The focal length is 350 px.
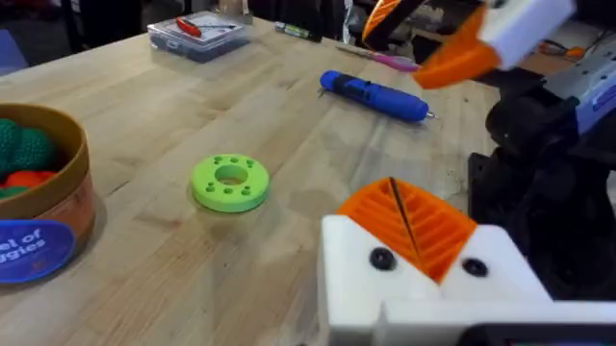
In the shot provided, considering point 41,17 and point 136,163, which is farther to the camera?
point 41,17

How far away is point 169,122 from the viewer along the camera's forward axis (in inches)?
19.71

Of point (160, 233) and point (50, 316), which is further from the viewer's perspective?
point (160, 233)

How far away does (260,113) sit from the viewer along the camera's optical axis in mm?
564

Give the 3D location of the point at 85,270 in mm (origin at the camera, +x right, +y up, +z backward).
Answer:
(-189, -81, -301)

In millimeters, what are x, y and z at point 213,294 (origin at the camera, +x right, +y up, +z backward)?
(-80, -102, -303)

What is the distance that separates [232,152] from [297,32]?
1.862ft

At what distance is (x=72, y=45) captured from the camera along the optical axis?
7.961 ft

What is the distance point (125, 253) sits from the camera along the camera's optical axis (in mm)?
321

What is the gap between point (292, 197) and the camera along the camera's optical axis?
42.0 centimetres

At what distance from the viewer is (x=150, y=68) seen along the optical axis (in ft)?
2.053

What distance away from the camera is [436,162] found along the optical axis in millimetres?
538

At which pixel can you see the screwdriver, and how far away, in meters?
(373, 94), 0.624 meters

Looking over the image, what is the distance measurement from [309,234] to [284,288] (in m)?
0.075

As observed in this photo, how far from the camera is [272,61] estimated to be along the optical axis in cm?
74.7

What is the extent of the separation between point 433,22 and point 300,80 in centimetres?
133.0

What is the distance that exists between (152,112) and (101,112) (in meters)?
0.066

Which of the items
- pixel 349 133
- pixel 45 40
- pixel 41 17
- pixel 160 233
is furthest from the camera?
pixel 41 17
